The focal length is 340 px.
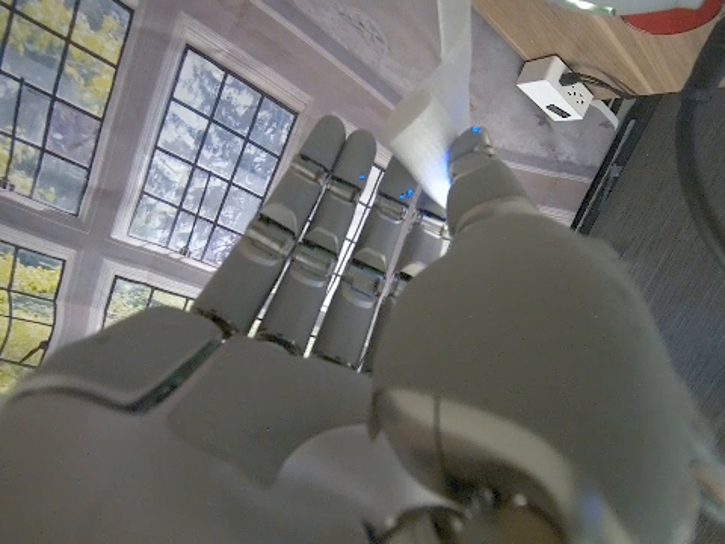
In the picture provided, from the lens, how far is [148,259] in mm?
525

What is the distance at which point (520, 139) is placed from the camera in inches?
29.83

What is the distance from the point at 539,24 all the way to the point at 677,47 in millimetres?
195

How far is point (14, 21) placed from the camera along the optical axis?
39.1 centimetres

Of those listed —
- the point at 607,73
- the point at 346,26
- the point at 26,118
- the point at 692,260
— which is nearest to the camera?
the point at 26,118

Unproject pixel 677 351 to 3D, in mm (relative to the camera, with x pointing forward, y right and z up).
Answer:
(1387, 1253, -295)

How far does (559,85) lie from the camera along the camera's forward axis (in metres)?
0.665

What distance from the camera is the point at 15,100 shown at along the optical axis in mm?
411

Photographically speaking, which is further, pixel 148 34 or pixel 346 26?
pixel 346 26

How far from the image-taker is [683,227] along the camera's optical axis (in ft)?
4.906

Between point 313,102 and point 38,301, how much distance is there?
51.7cm

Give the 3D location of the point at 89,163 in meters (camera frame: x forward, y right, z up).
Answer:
(0.459, -0.382, 0.139)

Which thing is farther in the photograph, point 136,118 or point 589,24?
point 589,24

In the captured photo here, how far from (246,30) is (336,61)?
0.446ft

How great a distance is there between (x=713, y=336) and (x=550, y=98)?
125.7 centimetres

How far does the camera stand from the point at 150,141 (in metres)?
0.475

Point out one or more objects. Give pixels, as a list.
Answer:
- white bandage [435,112]

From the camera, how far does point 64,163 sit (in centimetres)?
44.9
